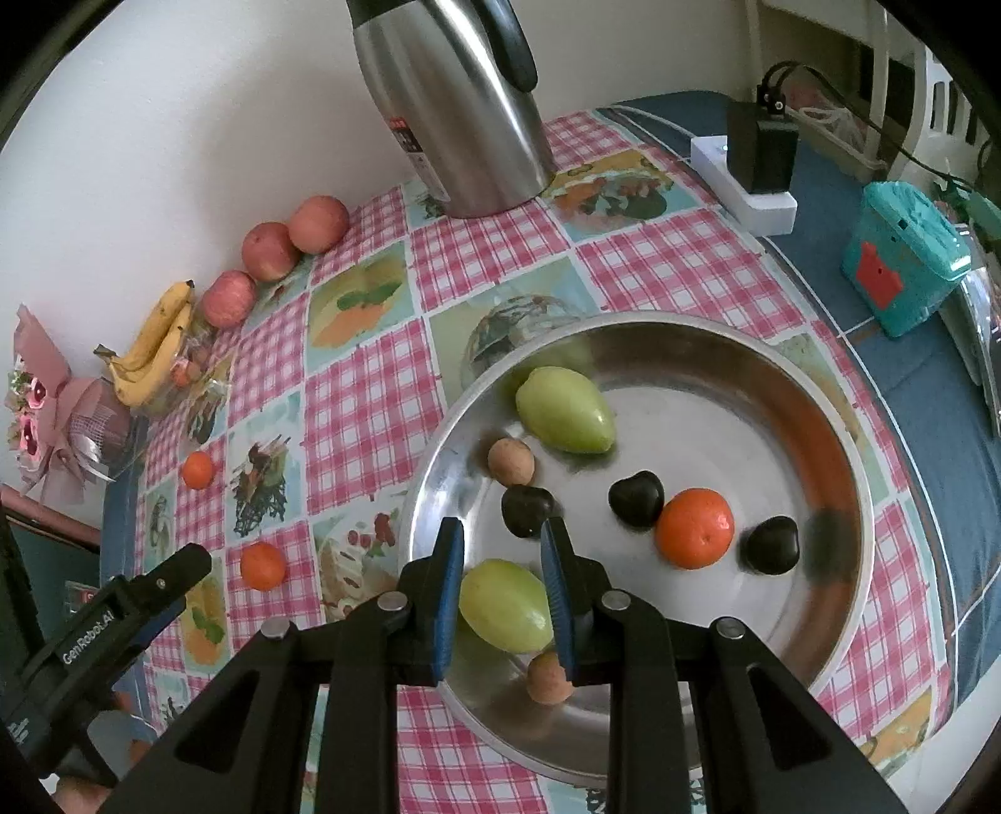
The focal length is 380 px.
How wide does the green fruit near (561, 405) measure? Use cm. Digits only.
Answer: 4
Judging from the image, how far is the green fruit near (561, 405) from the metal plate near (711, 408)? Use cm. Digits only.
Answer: 8
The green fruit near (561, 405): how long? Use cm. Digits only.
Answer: 5
